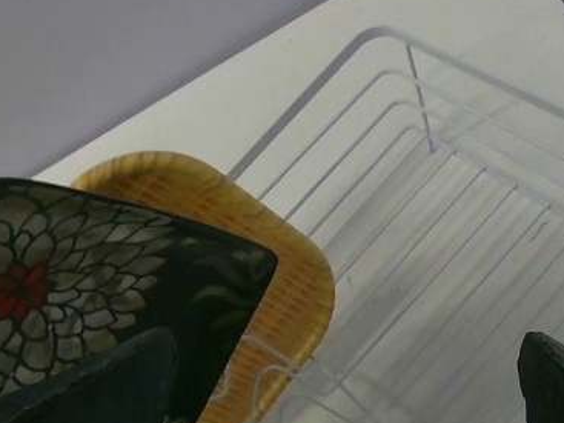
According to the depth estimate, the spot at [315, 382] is 44 centimeters from the camera.
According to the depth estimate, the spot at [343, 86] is 58 centimeters from the camera.
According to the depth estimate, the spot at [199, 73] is 70 centimeters from the camera.
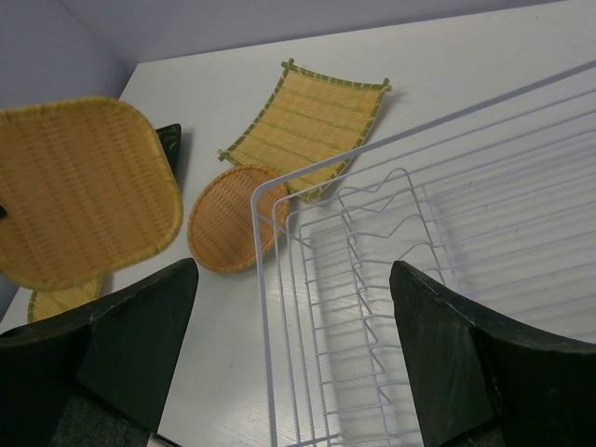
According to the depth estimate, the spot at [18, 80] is 75 centimeters from the camera.
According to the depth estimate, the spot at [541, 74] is 47 centimeters from the camera.
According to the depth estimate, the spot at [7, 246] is 36 centimeters from the camera.
